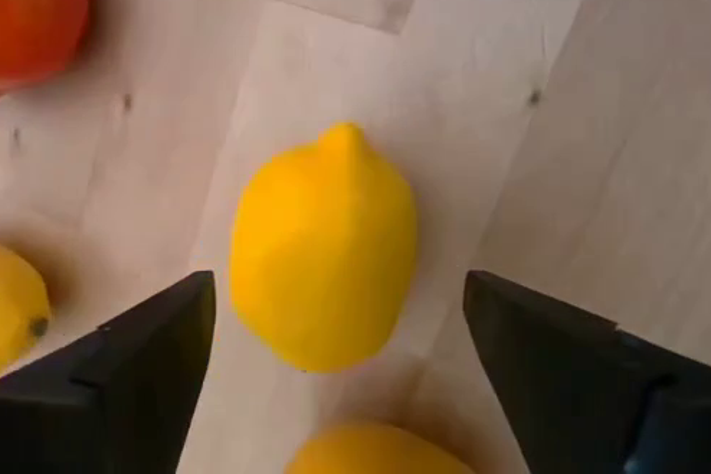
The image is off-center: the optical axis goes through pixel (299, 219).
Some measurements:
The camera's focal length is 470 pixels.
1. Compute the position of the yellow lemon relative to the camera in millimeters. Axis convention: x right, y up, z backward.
(6, -6, -117)
